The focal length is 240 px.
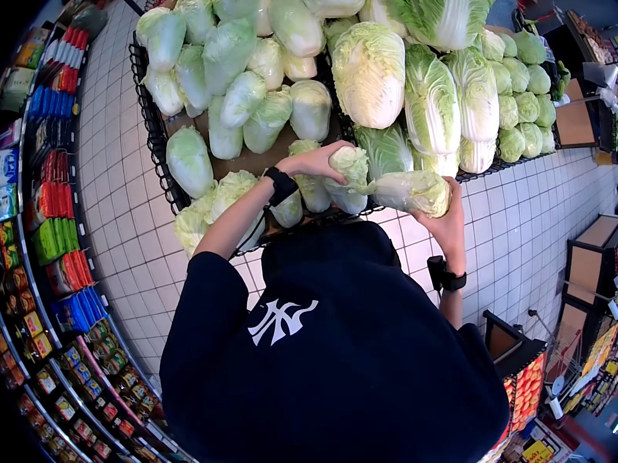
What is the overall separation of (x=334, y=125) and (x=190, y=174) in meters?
0.413

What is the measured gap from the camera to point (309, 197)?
0.631 meters

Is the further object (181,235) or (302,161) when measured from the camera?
(181,235)

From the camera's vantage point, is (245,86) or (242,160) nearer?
(245,86)

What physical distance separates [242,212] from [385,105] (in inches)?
13.66

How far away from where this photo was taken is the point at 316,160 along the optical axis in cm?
46.9

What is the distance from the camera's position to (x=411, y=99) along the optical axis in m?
0.415

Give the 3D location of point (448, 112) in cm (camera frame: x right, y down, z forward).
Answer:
(29.0, -25.4, 39.4)

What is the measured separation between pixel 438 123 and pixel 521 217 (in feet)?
6.457

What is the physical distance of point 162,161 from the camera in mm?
559

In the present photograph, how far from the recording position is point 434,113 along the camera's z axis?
0.400m

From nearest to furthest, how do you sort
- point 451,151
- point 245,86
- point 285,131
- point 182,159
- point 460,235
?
point 460,235
point 245,86
point 451,151
point 182,159
point 285,131

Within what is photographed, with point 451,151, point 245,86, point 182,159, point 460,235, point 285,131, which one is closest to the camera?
point 460,235

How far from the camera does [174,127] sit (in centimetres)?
56.9

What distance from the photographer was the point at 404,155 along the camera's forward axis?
1.748 feet

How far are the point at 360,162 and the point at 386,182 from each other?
0.075 meters

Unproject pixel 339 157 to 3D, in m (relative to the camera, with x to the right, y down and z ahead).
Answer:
(0.063, -0.156, 0.480)

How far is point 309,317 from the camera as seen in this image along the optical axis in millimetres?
252

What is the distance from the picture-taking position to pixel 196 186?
1.834 feet

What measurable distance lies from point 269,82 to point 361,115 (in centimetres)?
24.5

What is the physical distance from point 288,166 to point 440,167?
0.423 metres

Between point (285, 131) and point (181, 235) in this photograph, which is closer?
point (181, 235)

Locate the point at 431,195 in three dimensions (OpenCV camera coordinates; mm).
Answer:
(213, -63, 373)
